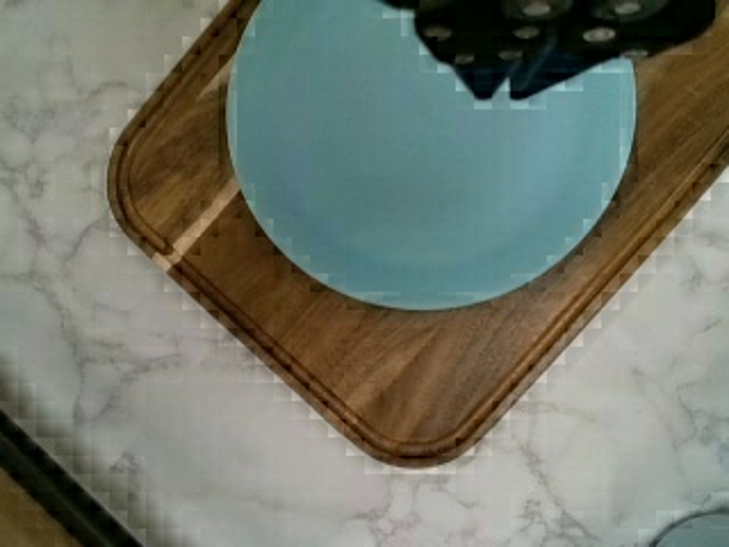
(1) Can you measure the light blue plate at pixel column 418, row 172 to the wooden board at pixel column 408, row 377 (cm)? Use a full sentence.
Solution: The real-world distance between the light blue plate at pixel column 418, row 172 and the wooden board at pixel column 408, row 377 is approximately 13.4 cm.
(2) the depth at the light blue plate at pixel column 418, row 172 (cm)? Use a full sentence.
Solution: Along the camera's viewing axis, the light blue plate at pixel column 418, row 172 is 45.5 cm out.
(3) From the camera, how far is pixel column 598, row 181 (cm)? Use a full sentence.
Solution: The distance between the lens and pixel column 598, row 181 is 42.9 cm.
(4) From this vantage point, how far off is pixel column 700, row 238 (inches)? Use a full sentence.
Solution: From where the picture was taken, pixel column 700, row 238 is about 17.7 in away.
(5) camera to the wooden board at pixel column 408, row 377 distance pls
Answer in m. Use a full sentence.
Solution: The z-distance from the camera to the wooden board at pixel column 408, row 377 is 0.461 m.
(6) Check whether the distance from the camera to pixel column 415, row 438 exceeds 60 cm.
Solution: nope
